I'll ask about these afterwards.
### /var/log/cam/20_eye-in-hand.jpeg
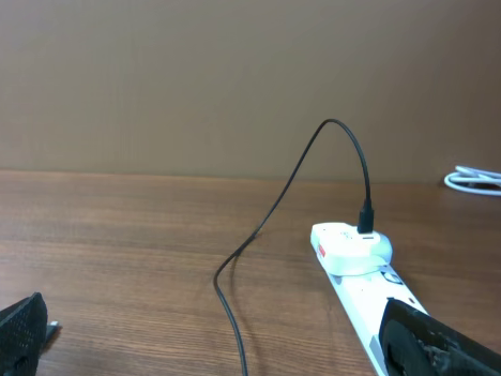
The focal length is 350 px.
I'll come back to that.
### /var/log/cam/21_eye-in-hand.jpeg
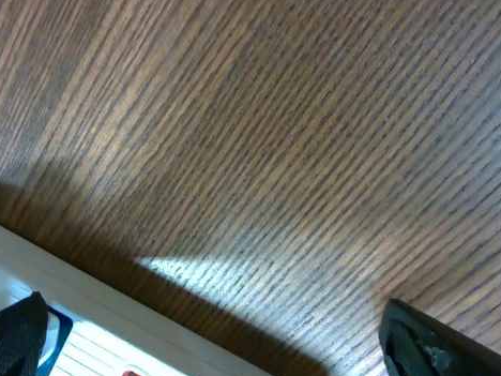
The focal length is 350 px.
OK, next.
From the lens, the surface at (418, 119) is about 9 centimeters away.
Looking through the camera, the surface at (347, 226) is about 10 centimeters away.
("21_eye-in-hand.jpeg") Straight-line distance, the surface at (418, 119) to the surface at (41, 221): 12 centimeters.
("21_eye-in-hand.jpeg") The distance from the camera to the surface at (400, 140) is 9 centimeters.
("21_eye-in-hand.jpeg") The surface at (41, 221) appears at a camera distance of 11 centimeters.
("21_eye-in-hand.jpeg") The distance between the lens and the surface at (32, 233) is 11 centimeters.
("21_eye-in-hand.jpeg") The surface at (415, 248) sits 10 centimeters from the camera.
